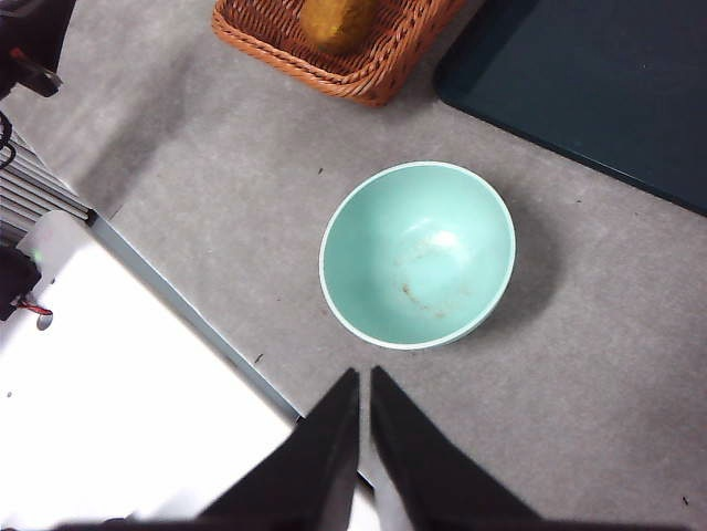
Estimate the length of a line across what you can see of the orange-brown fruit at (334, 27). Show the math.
True size ≈ 5.7 cm
Edges: (302, 27), (370, 27)
Size in the image = 370 − 302 = 68 px
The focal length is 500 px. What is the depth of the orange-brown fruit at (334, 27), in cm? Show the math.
Distance from the camera = focal length × true size / size in the image = 500 × 5.7 / 68 = 41.9 cm
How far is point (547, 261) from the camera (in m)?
0.324
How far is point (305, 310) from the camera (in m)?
0.373
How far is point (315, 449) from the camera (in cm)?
8.3
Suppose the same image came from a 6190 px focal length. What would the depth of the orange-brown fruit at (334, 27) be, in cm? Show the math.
Distance from the camera = focal length × true size / size in the image = 6190 × 5.7 / 68 = 518.9 cm
